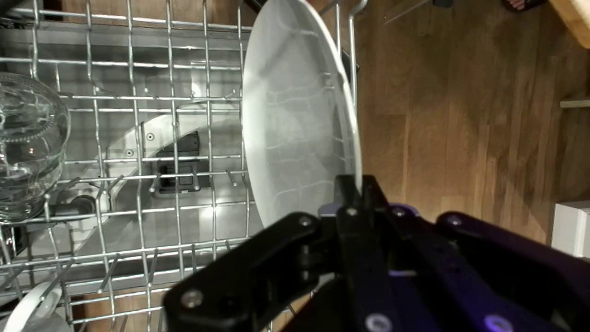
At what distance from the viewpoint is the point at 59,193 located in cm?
38.9

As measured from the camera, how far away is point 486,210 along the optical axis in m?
1.283

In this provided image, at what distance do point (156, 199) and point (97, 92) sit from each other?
14.3 centimetres

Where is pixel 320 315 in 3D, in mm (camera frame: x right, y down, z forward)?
(6, 36, 82)

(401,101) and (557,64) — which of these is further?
(557,64)

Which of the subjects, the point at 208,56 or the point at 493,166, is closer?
the point at 208,56

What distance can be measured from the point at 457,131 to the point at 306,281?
1.222 metres

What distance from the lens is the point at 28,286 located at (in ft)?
1.287

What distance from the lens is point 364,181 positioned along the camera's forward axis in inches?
6.51

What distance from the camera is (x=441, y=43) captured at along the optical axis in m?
1.132

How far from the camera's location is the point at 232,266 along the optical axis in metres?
0.096

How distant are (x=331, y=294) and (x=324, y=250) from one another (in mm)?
33

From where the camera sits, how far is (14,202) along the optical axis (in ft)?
0.994

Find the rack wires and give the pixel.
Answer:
(138,159)

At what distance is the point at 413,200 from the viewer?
1.188 metres

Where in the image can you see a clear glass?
(27,142)

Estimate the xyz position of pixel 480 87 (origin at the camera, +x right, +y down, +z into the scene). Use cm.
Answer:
(64.7, -28.0, 119.8)

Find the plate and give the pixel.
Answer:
(295, 115)

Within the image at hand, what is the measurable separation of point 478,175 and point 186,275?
1154 mm

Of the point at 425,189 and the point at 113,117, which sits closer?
the point at 113,117
